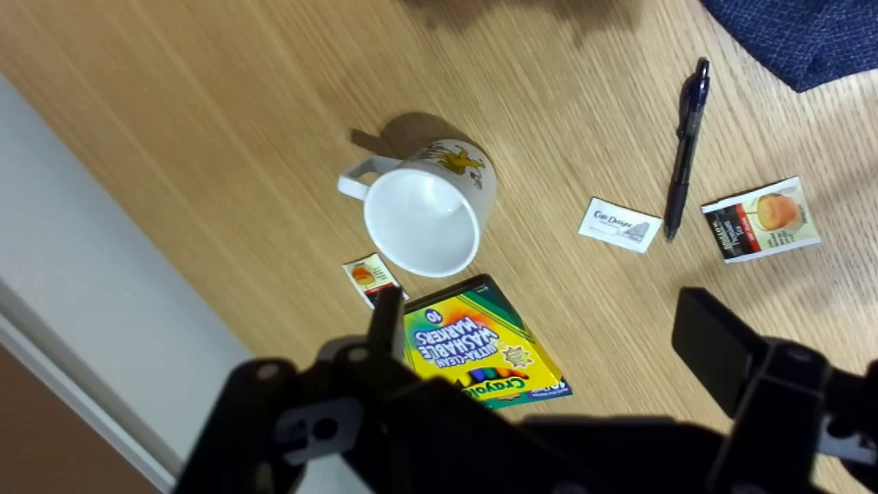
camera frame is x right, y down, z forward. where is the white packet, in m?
(0.146, -0.021, 0.412)
